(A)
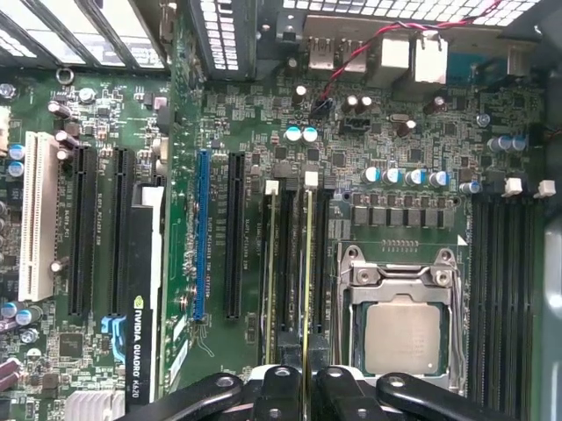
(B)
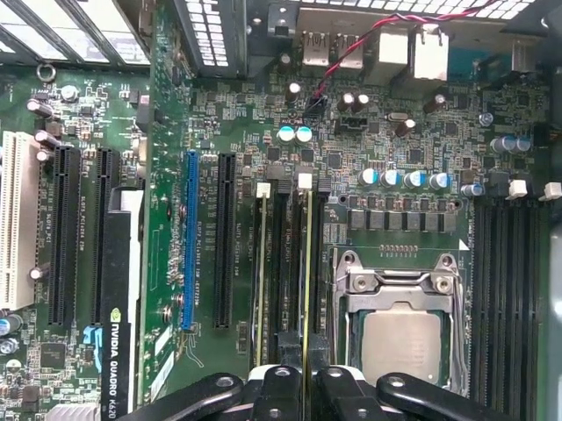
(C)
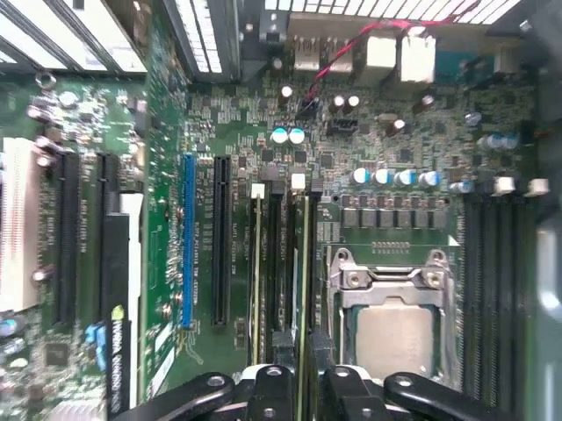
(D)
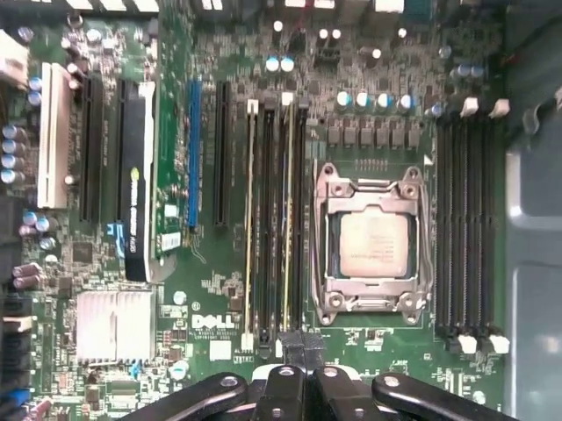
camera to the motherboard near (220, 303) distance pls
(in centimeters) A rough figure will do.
22
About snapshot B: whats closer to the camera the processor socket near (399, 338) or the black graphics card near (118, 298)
black graphics card
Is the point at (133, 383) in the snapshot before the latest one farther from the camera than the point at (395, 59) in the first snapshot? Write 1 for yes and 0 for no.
0
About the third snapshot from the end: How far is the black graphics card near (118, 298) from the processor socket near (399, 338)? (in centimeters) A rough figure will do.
14
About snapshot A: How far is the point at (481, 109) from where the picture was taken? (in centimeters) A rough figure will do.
21
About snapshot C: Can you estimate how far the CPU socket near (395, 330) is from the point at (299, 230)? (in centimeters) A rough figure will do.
8
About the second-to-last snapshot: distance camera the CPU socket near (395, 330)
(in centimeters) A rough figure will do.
19
